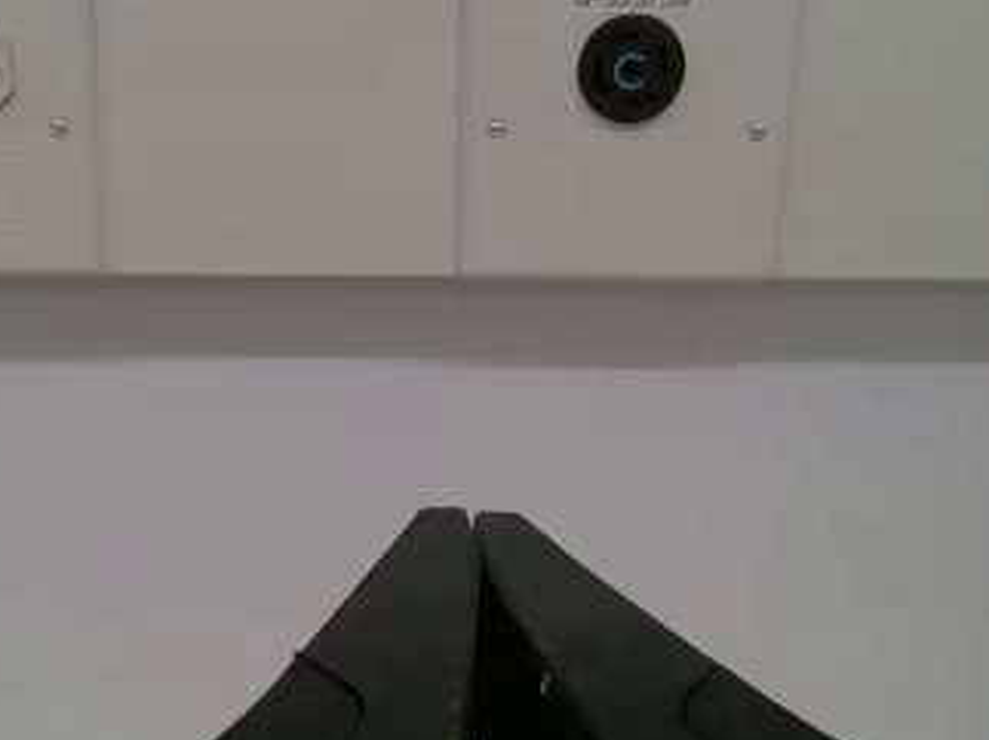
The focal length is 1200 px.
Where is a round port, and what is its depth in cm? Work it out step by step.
Location: (628, 69)
Edges: (631, 16), (631, 124)
Span in the image = 124 - 16 = 108 px
Physical span ≈ 4.0 cm
Distance from the camera = focal length · physical span / span in the image = 1200 · 4.0 / 108 = 44.4 cm
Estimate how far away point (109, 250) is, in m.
0.48
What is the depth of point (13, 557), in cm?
56.3
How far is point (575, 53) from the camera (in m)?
0.46
